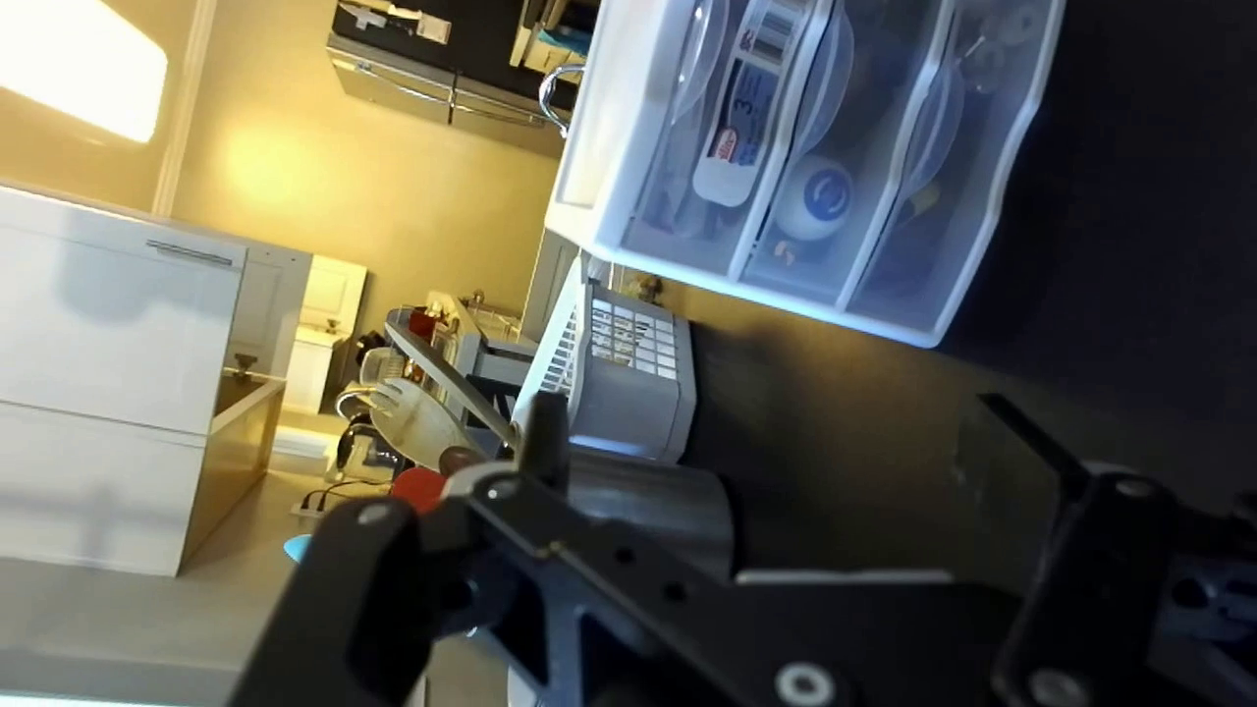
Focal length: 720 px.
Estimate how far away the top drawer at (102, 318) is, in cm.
147.5
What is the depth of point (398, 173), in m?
3.74
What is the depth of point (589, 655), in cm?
10.1
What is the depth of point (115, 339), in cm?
148.0
